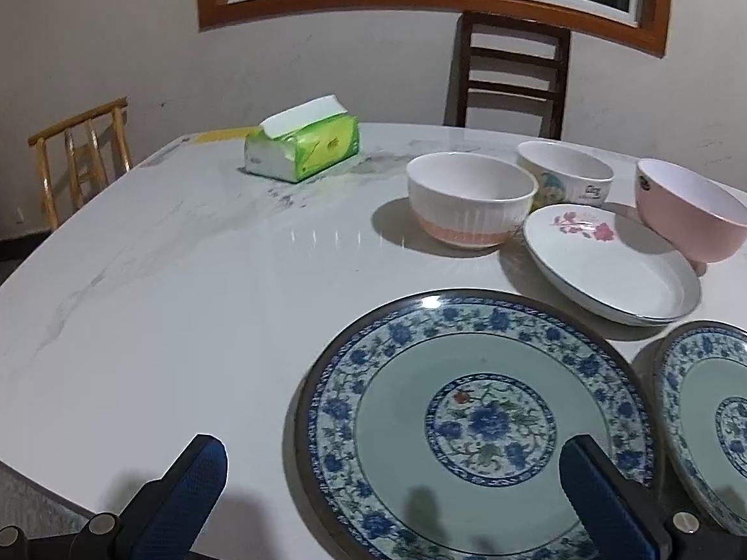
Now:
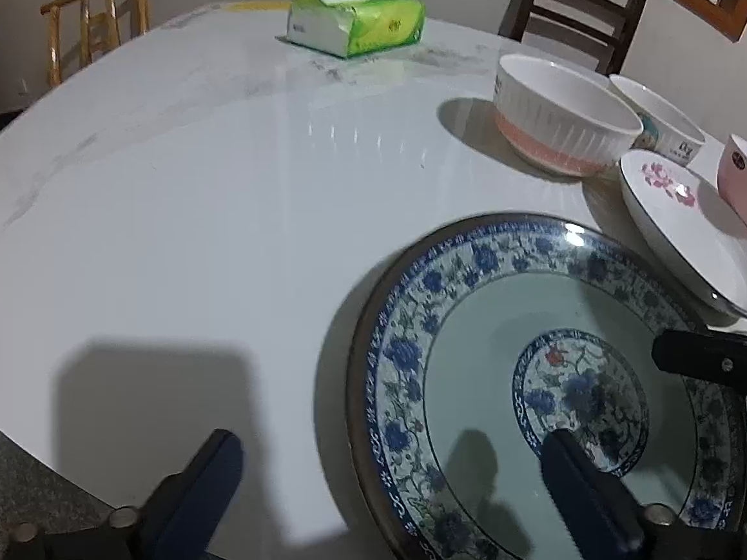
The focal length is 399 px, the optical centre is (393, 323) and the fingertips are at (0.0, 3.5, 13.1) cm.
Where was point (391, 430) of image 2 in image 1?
[329, 458]
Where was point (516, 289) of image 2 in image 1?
[428, 351]
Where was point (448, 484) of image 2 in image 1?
[375, 493]
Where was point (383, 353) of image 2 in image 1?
[321, 409]
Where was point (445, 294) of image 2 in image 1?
[368, 365]
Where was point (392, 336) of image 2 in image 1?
[328, 398]
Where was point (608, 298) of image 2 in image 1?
[512, 342]
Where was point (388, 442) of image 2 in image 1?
[327, 466]
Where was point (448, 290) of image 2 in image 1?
[371, 361]
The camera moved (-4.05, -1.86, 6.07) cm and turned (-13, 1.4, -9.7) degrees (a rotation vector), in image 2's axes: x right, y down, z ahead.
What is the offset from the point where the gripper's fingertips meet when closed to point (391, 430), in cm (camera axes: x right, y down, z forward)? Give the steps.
Match in image 1: (329, 458)
Lens distortion: small
With the camera's turn undone = (329, 458) rotated by (13, -1.4, 9.7) degrees = (309, 351)
Shift in x = 309 - 391 = -82 px
Pixels from centre = 309 - 393 = -84 px
Depth = (focal length · move right - pixels from centre · move ahead) / shift = (399 · (-4.05) - (-84) · 6.07) / (-82) = (-1615.95 - (-509.88)) / (-82) = -1106.07 / (-82) = 13.5 cm
Right of the camera = (x - centre x) · depth / focal length = (391 - 393) · 13.5 / 399 = -0.1 cm
Down from the camera = (y - centre y) · depth / focal length = (430 - 323) · 13.5 / 399 = 3.6 cm
From the fingertips = (right, down, depth) - fingertips = (-0.1, 3.6, 13.5) - (0.0, 3.5, 13.1) = (-0.1, 0.1, 0.4) cm
Would closing now pinch that exact spot? yes
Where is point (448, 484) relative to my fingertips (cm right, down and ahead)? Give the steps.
Match in image 1: (375, 493)
Lens distortion: small
With the camera's turn undone = (375, 493) rotated by (13, -1.4, 9.7) degrees = (347, 389)
Shift in x = 347 - 448 = -101 px
Pixels from centre = 347 - 393 = -46 px
Depth = (focal length · move right - pixels from centre · move ahead) / shift = (399 · (-4.05) - (-46) · 6.07) / (-101) = (-1615.95 - (-279.22)) / (-101) = -1336.73 / (-101) = 13.2 cm
Right of the camera ≈ 2.0 cm
Down from the camera ≈ 5.8 cm
From the fingertips = (right, down, depth) - fingertips = (2.0, 5.8, 13.2) - (0.0, 3.5, 13.1) = (2.0, 2.3, 0.1) cm
Would closing now pinch that exact spot? no
